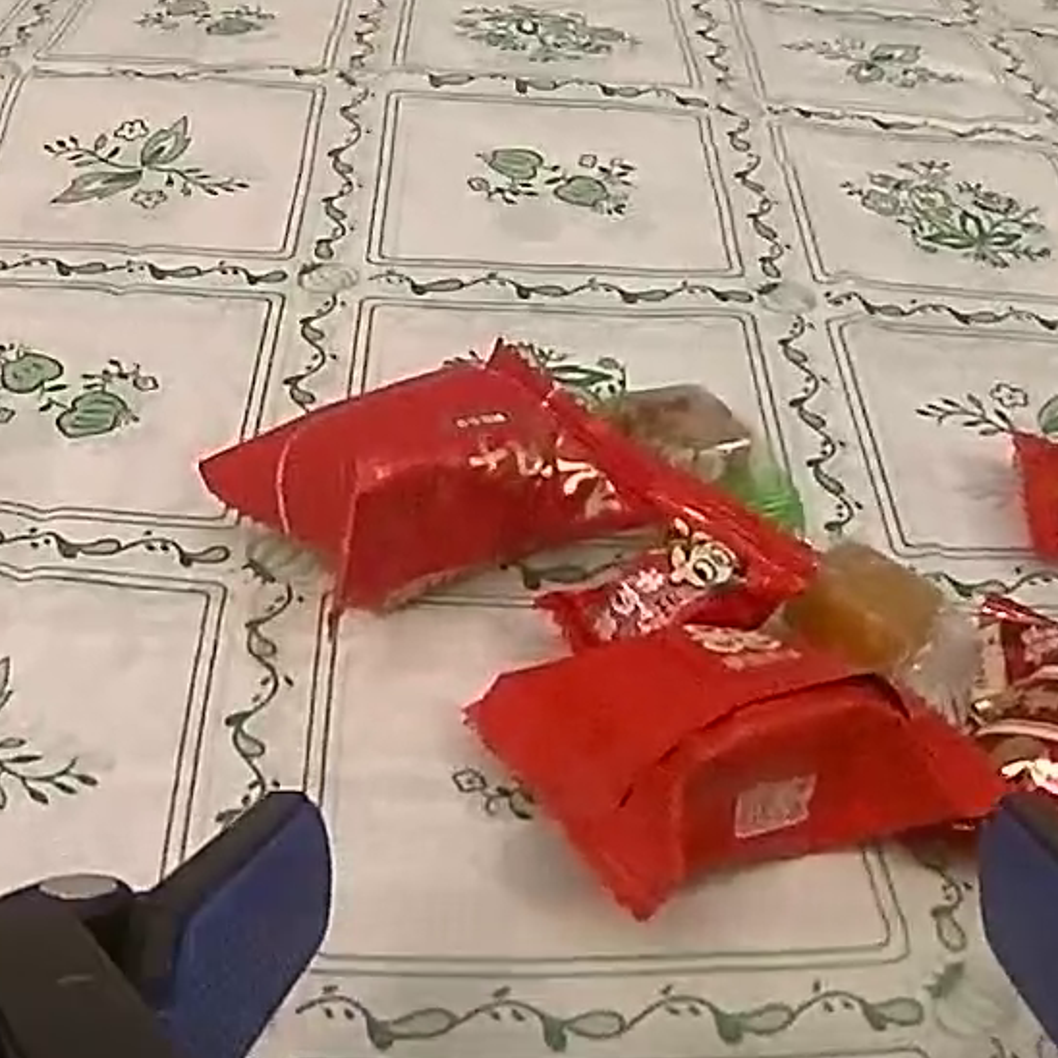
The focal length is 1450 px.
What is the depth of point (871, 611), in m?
0.23
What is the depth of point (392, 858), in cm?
19.9
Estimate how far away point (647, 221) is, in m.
0.34
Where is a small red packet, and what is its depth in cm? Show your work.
Pixel: (680, 750)
Opposite edges: (698, 625), (767, 859)
Apparent size = sqrt((767 - 698)^2 + (859 - 625)^2) = 244 px
True size ≈ 3.5 cm
Depth = focal length * true size / apparent size = 1450 * 3.5 / 244 = 20.8 cm
